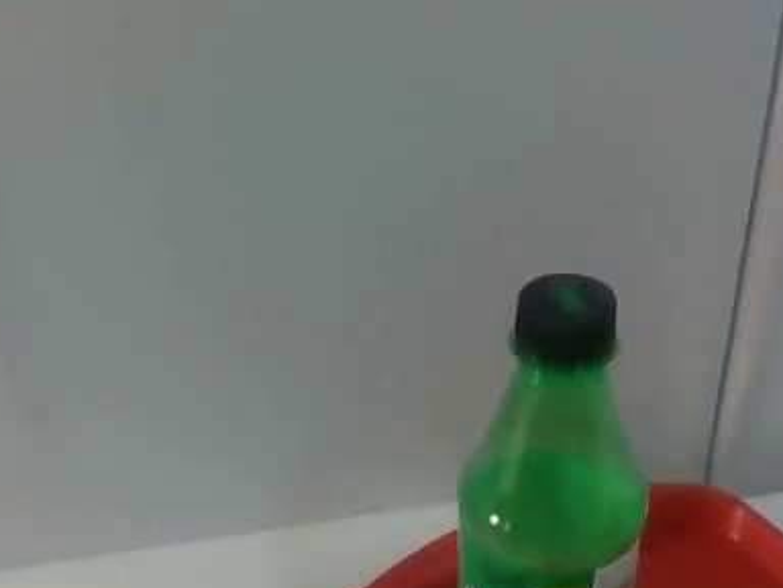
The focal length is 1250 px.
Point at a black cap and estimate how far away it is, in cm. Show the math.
Pixel: (563, 311)
Opposite edges: (516, 320), (614, 320)
Apparent span = 614 − 516 = 98 px
Real span ≈ 2.8 cm
Distance = focal length × real span / apparent span = 1250 × 2.8 / 98 = 35.7 cm
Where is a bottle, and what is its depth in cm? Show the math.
Pixel: (553, 491)
Opposite edges: (461, 553), (637, 553)
Apparent span = 637 − 461 = 176 px
Real span ≈ 5.6 cm
Distance = focal length × real span / apparent span = 1250 × 5.6 / 176 = 39.8 cm
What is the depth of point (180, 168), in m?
0.490
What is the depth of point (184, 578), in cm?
61.8
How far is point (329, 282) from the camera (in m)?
0.538
